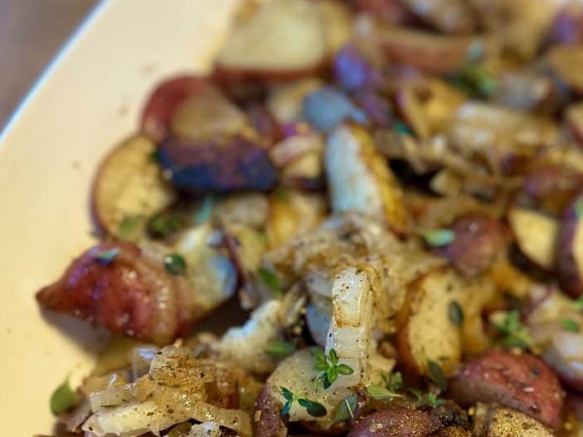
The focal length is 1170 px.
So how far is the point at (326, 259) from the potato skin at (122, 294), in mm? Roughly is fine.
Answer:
54
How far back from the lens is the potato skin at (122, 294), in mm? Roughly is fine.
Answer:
307
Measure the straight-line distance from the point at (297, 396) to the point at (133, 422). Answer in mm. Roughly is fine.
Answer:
39
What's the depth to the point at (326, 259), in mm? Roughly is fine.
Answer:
305
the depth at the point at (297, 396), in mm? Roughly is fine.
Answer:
284
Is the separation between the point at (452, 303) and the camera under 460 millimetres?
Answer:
Yes.
